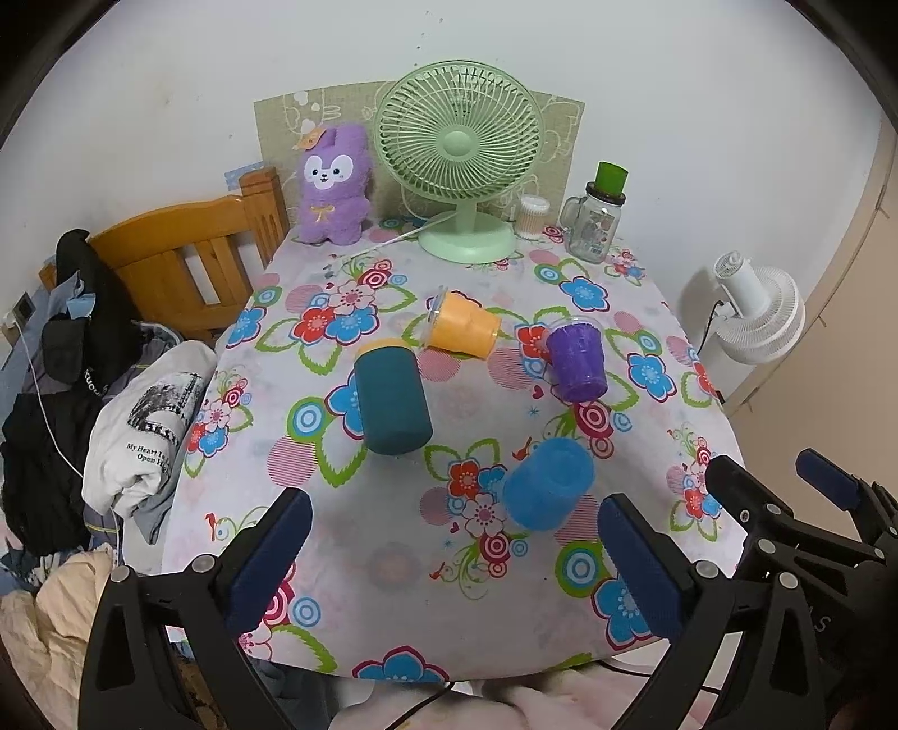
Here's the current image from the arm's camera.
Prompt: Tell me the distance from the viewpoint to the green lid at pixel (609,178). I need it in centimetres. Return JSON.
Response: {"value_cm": 44.6}

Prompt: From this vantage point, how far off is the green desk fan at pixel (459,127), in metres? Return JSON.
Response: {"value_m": 0.323}

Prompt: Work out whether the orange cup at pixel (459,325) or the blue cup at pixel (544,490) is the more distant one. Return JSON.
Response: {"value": "orange cup"}

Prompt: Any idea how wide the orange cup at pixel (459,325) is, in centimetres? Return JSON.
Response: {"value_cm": 7.9}

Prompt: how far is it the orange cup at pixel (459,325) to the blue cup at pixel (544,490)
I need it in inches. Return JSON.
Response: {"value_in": 8.0}

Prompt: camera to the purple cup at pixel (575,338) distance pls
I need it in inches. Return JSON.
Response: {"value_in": 14.1}

